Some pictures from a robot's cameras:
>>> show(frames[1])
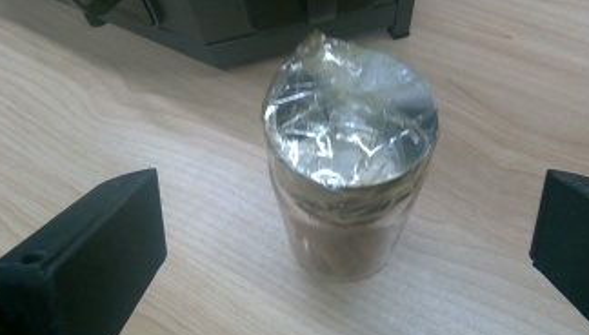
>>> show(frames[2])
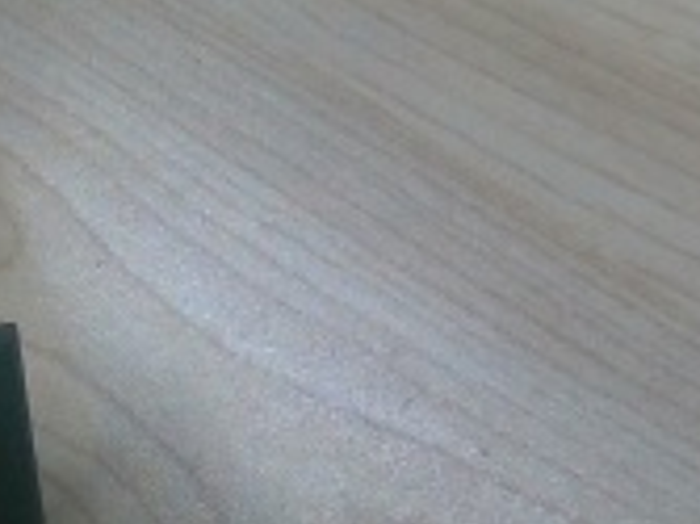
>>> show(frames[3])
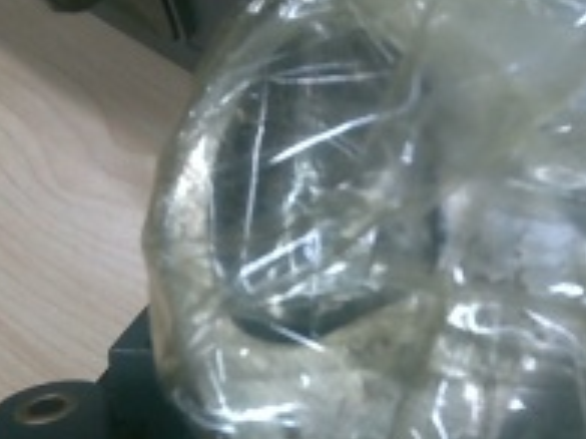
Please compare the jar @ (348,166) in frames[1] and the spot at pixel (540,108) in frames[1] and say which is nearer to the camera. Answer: The jar @ (348,166) in frames[1]
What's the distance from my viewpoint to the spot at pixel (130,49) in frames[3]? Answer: 10.8 inches
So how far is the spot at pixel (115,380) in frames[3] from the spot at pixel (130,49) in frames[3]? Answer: 8.6 inches
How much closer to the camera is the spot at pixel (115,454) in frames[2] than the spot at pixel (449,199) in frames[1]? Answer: 4.4 inches
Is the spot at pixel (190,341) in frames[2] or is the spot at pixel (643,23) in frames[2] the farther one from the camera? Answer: The spot at pixel (643,23) in frames[2]
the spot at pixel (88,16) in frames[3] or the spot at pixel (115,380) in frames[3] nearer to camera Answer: The spot at pixel (115,380) in frames[3]
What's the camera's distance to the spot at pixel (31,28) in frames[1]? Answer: 11.9 inches
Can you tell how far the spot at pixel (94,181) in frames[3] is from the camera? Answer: 9.7 inches
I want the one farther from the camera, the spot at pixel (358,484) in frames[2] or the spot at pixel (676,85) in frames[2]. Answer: The spot at pixel (676,85) in frames[2]
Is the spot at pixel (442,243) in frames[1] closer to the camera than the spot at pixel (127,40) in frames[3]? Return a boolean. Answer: True
